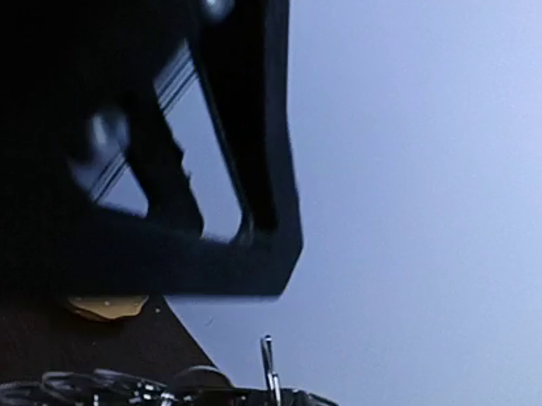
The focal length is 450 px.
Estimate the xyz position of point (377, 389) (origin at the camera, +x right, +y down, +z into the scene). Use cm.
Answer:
(13.9, 24.7, 54.2)

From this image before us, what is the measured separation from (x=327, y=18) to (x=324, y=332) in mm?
453

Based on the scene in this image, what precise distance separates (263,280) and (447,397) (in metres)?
0.54

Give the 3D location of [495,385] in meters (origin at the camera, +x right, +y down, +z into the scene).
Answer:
(0.282, 0.235, 0.483)

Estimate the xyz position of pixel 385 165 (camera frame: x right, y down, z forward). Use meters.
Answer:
(0.152, -0.048, 0.575)

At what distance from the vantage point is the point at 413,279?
544mm

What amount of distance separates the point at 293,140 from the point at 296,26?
0.602 feet

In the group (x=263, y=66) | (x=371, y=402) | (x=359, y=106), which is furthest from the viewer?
(x=359, y=106)

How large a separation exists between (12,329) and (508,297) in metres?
0.57

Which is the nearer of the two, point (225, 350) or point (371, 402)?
point (371, 402)

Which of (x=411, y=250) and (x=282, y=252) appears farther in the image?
(x=411, y=250)

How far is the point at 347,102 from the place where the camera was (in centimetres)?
60.4

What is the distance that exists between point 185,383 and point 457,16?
0.62 m

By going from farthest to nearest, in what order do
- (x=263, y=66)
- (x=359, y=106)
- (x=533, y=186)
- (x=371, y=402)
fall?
(x=359, y=106) → (x=371, y=402) → (x=533, y=186) → (x=263, y=66)

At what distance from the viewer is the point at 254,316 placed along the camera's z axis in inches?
24.42

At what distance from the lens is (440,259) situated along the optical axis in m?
0.53

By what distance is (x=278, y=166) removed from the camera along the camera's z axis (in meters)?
0.07

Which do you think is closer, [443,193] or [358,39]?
[443,193]

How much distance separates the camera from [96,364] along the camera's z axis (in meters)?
0.46

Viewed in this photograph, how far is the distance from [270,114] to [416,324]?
0.53 metres

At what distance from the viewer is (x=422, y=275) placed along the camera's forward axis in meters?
0.54

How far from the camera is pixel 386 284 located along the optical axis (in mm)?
556

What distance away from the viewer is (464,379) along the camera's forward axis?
19.71 inches
